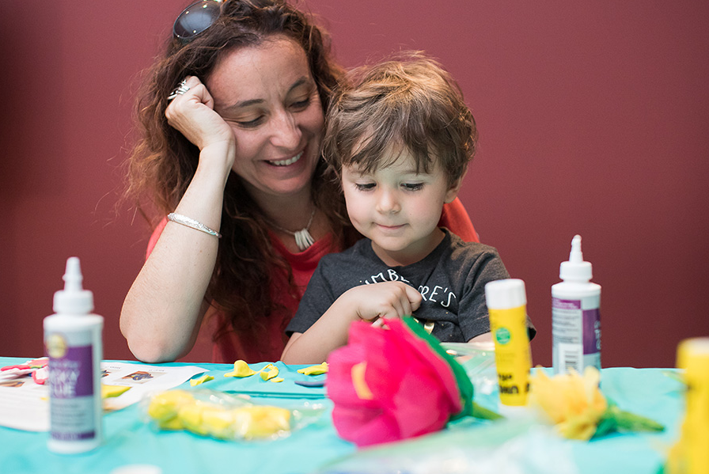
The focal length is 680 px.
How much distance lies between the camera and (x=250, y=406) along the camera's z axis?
764 mm

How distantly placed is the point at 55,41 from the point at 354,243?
1493mm

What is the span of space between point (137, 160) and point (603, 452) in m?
1.22

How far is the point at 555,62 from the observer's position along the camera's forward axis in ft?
6.93

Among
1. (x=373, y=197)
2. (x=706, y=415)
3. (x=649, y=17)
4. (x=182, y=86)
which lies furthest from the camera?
(x=649, y=17)

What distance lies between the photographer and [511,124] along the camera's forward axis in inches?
84.6

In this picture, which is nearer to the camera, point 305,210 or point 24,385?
point 24,385

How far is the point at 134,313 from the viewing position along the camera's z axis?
1.19 metres

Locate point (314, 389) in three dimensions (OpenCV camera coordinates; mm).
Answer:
(-52, 200, 885)

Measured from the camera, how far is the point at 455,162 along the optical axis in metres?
1.16

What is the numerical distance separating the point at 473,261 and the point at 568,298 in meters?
0.45

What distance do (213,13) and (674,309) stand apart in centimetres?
165

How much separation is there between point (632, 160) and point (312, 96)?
1193 millimetres

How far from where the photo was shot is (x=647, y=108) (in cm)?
208

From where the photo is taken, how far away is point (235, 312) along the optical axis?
1457 millimetres

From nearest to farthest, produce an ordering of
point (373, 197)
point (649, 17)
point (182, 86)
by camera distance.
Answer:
1. point (373, 197)
2. point (182, 86)
3. point (649, 17)

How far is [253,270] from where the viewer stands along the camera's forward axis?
57.7 inches

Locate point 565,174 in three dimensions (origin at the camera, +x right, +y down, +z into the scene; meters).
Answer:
(0.67, -0.20, 2.14)

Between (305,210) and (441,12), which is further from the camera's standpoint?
(441,12)

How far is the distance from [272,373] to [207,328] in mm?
787

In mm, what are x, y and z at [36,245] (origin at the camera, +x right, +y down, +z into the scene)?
(-1128, 31, 2410)

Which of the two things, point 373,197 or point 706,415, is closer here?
point 706,415

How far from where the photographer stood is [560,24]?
2095 millimetres
